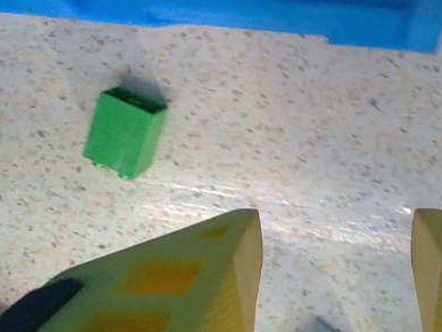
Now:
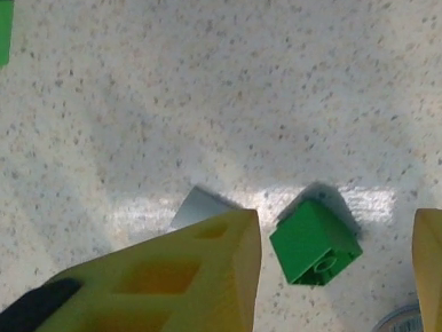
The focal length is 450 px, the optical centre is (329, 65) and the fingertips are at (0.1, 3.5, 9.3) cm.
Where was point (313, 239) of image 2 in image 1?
out of view
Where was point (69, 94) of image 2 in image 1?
[206, 207]
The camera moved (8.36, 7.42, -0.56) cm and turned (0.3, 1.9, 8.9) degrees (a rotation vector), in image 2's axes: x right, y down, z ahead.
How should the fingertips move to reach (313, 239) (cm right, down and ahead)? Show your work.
In image 1: out of view, so can't triangulate
Depth ≈ 22.8 cm
Right of the camera = (x − centre x) × depth / focal length = (313 − 329) × 22.8 / 450 = -0.8 cm
Down from the camera = (y − centre y) × depth / focal length = (239 − 65) × 22.8 / 450 = 8.8 cm
Offset = (right, down, depth) − fingertips = (-0.8, 8.8, 22.8) − (0.1, 3.5, 9.3) = (-0.9, 5.3, 13.5) cm
Between the fingers? no
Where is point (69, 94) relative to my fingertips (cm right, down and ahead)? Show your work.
In image 1: (206, 207)
Lens distortion: small
Without the rotation = (206, 207) rotated by (-0.3, -1.9, -8.9) degrees = (214, 230)
Shift in x = 214 − 69 = 145 px
Pixels from centre = 214 − 329 = -115 px
Depth = (focal length × move right − pixels from centre × move ahead) / shift = (450 × 8.36 − (-115) × (-0.56)) / 145 = (3762 − 64.4) / 145 = 3697.6 / 145 = 25.5 cm
Right of the camera ≈ -14.9 cm
Down from the camera ≈ 1.7 cm
Offset = (right, down, depth) − fingertips = (-14.9, 1.7, 25.5) − (0.1, 3.5, 9.3) = (-15.0, -1.8, 16.2) cm
Between the fingers? no
